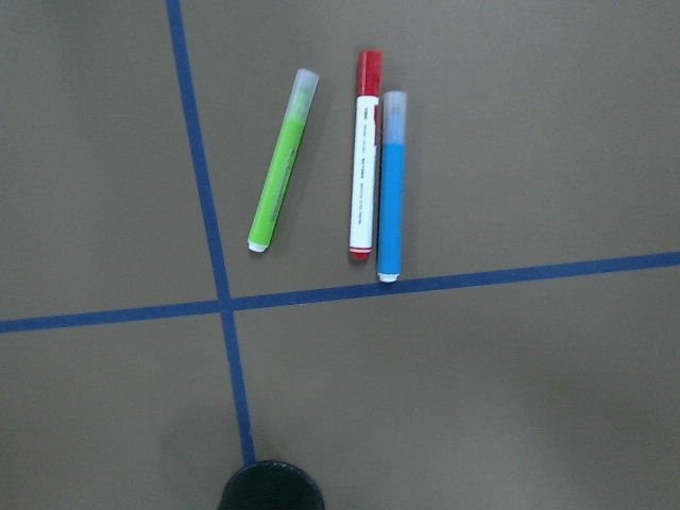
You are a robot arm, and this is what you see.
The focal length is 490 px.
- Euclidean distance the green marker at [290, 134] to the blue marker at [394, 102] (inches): 3
